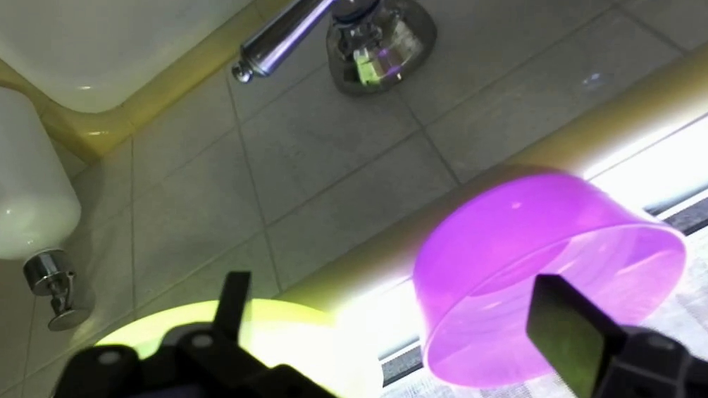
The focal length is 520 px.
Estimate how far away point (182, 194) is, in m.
0.383
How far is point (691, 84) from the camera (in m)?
0.221
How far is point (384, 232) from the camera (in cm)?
26.5
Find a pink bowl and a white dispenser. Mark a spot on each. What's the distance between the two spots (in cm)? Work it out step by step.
Pink bowl: at (545, 225), depth: about 19.9 cm
White dispenser: at (10, 186), depth: about 35.9 cm
Gap across the image: about 29.4 cm
Depth gap = 35.9 - 19.9 = 16.0 cm
Distance = sqrt(gap across the image^2 + depth gap^2) = sqrt(29.4^2 + 16.0^2) = 33.5 cm
